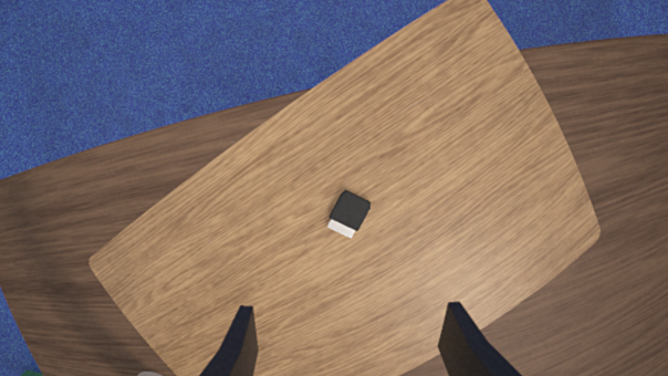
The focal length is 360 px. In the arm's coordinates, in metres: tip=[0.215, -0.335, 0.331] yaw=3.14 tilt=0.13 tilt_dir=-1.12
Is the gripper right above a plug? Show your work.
Plug: at (348, 213)
Going straight down, the gripper lands at: (344, 172)
Error right in the picture ≈ 0.005 m
Error up in the picture ≈ -0.046 m
Picture right, in the arm's axes = (cos(yaw), sin(yaw)) = (cos(3.14), sin(3.14)) = (-1.000, 0.002)
Picture up, in the arm's axes = (-sin(yaw), cos(yaw)) = (-0.002, -1.000)
Move = error right · picture right + error up · picture up = 0.005 · (-1.000, 0.002) + (-0.046) · (-0.002, -1.000) = (-0.005, 0.046) m
Target = tip + move = (0.215, -0.335) + (-0.005, 0.046) = (0.210, -0.289) m
Length of the move = √((-0.005)² + 0.046²) = 0.046 m
Lined up (within 0.02 m)? 0.046 ≥ 0.02, so no
